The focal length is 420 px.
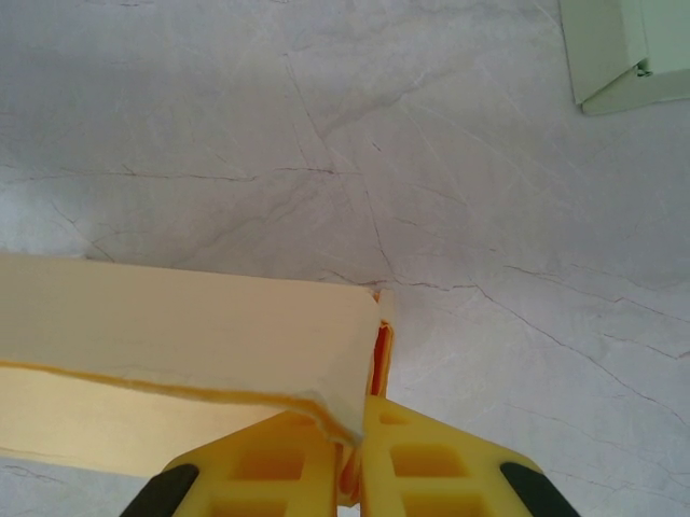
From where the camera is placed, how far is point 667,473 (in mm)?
182

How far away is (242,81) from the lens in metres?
0.20

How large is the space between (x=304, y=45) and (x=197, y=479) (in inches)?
7.27

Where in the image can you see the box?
(184, 324)

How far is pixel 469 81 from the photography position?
0.18 meters

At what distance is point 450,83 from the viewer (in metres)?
0.19

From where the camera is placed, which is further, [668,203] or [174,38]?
[174,38]

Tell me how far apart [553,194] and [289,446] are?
163 millimetres

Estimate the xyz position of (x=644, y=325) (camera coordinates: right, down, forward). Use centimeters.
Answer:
(13.1, 2.8, 18.1)

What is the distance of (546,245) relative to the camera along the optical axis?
184mm

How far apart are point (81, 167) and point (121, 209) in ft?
0.10

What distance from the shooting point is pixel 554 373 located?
0.19 metres

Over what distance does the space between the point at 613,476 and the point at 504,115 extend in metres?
0.17

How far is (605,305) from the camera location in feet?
0.60

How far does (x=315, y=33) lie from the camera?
7.53 inches

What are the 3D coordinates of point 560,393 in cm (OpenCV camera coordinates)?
(9.7, 5.9, 18.6)
